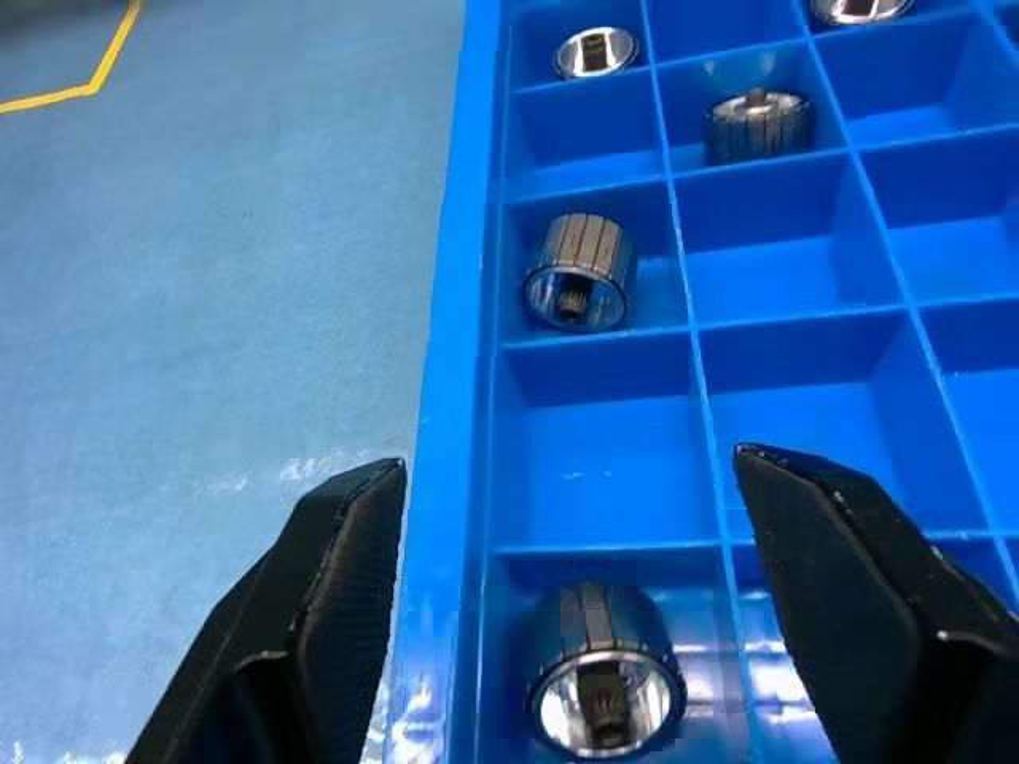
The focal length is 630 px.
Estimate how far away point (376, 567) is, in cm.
8.8
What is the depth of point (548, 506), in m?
0.181
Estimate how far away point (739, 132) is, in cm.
20.4
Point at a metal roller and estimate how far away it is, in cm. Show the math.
Location: (761, 123)
Opposite edges: (705, 131), (812, 114)
Size in the image = sqrt((812 - 705)**2 + (131 - 114)**2) = 108 px
Physical size ~ 3.3 cm
Depth = focal length * physical size / size in the image = 630 * 3.3 / 108 = 19.2 cm
